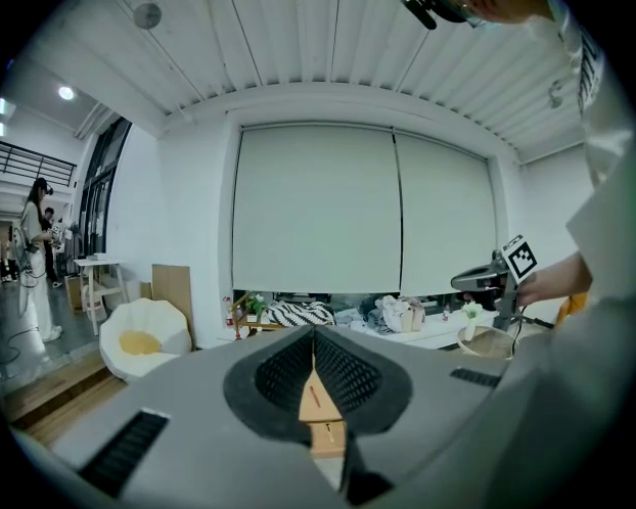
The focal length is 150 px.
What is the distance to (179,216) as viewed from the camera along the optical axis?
1263mm

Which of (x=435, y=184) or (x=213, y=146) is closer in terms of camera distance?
(x=213, y=146)

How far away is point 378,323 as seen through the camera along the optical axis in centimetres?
142.3

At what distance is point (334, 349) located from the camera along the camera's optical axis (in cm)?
8.6

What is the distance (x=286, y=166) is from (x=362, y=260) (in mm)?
1247

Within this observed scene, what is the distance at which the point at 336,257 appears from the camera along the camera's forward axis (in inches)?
59.19

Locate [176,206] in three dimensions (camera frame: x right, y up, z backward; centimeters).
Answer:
(-151.0, 50.6, -125.8)

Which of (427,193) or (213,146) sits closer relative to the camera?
(213,146)

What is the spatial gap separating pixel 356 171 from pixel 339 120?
67.0 cm

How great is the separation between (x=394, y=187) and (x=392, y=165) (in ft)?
0.889

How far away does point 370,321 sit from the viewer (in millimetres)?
1550

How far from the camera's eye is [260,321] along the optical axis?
104.2 centimetres

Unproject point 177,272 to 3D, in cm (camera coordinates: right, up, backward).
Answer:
(-147.6, -19.4, -128.3)

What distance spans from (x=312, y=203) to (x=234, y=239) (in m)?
0.885

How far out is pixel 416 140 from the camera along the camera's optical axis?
1461mm

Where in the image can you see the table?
(313, 399)

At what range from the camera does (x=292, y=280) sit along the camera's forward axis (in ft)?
4.938
